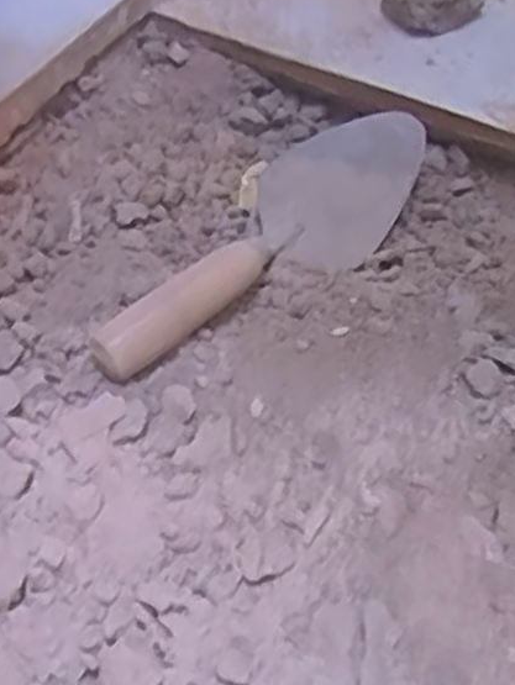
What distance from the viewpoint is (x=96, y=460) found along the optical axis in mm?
516

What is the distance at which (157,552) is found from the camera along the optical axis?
490 millimetres

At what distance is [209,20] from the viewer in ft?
2.366

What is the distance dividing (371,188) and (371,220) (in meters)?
0.025

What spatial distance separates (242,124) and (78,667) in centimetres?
41.3

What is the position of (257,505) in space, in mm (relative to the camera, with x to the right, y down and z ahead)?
(0, 86, 507)

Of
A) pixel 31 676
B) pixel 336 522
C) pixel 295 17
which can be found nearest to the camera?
pixel 31 676

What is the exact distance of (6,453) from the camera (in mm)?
519

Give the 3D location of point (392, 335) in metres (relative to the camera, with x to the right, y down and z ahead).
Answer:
(0.084, -0.005, 0.582)

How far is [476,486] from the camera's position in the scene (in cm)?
52.8

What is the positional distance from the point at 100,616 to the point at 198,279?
19.2 cm

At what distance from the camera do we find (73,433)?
522 millimetres

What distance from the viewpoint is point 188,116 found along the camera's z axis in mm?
709

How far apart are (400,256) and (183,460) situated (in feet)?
0.725

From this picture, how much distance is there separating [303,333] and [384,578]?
0.157 meters

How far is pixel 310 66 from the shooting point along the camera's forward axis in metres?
0.703

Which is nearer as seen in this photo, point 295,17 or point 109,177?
point 109,177

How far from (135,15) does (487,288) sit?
0.351 meters

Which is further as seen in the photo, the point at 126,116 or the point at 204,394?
the point at 126,116

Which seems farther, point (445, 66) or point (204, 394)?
point (445, 66)

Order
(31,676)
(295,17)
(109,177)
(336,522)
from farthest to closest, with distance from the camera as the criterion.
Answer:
(295,17) > (109,177) > (336,522) > (31,676)

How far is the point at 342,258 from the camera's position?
24.48 inches

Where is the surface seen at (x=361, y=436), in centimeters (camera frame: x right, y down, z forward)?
(5.9, 5.3, 54.1)
